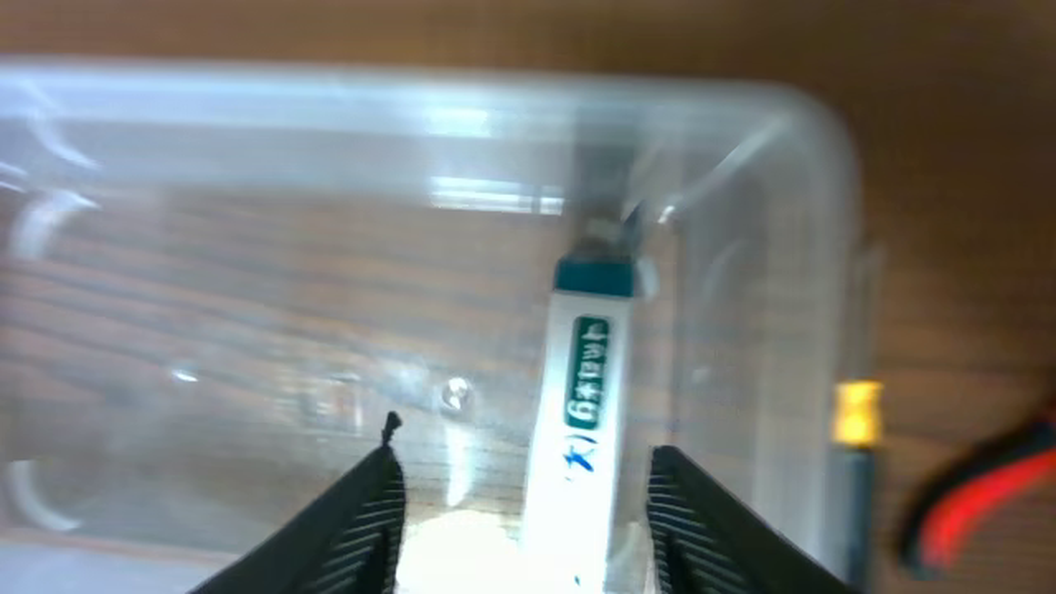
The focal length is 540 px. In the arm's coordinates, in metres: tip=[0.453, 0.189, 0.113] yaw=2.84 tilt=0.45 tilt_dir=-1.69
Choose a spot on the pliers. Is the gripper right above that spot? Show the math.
Pliers: pixel (1010, 462)
Spot straight below the gripper: (535, 438)
Gap right in the picture ≈ 0.165 m
Gap up in the picture ≈ -0.022 m
Picture right, in the arm's axes = (cos(yaw), sin(yaw)) = (cos(2.84), sin(2.84)) = (-0.955, 0.297)
Picture up, in the arm's axes = (-sin(yaw), cos(yaw)) = (-0.297, -0.955)
Move = gap right × picture right + gap up × picture up = 0.165 × (-0.955, 0.297) + (-0.022) × (-0.297, -0.955) = (-0.151, 0.070) m
New position = tip + move = (0.453, 0.189) + (-0.151, 0.070) = (0.302, 0.259) m
Distance to move = √((-0.151)² + 0.070²) = 0.166 m
Lined up (within 0.02 m)? 0.166 ≥ 0.02, so no
